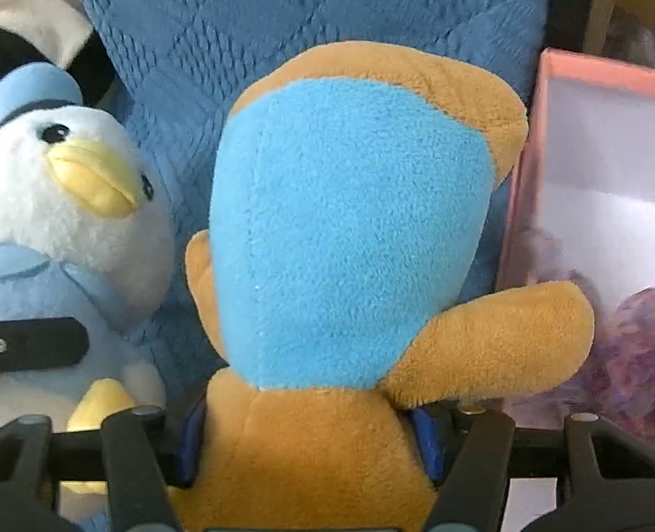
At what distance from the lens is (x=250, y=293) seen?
0.354 ft

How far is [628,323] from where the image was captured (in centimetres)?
21.6

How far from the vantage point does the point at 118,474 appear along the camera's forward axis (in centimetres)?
7.1

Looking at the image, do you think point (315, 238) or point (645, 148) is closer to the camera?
point (315, 238)

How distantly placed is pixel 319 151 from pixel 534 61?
209mm

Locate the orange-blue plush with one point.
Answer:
(352, 253)

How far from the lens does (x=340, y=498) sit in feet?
0.300

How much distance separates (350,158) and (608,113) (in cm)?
23.5

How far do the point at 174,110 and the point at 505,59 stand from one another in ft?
0.889

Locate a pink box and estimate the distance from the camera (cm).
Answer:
(644, 86), 23.2 cm

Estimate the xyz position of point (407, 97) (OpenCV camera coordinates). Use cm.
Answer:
(1.6, -3.4, 10.1)

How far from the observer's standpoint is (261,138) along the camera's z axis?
104 mm

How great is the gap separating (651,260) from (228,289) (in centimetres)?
29.4

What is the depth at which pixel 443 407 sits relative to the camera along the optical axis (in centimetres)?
10.5

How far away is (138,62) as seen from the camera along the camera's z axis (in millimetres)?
390

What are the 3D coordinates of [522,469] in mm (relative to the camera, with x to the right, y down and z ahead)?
(36, 37, 86)

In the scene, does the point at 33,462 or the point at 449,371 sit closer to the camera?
the point at 33,462

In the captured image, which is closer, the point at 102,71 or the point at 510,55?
the point at 510,55

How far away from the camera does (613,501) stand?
0.060m
